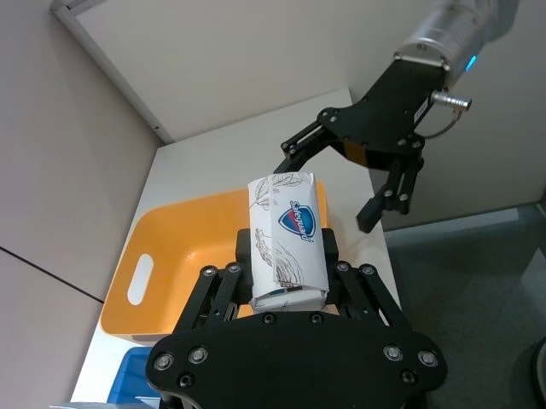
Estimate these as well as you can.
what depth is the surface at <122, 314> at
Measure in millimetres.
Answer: 448 mm
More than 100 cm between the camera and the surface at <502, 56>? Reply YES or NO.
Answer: NO
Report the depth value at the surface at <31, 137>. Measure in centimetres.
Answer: 55.5 cm
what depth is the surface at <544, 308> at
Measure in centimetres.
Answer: 103.1 cm
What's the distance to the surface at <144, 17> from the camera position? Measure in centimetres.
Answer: 67.7 cm
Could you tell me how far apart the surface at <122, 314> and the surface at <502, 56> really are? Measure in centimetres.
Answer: 92.7 cm
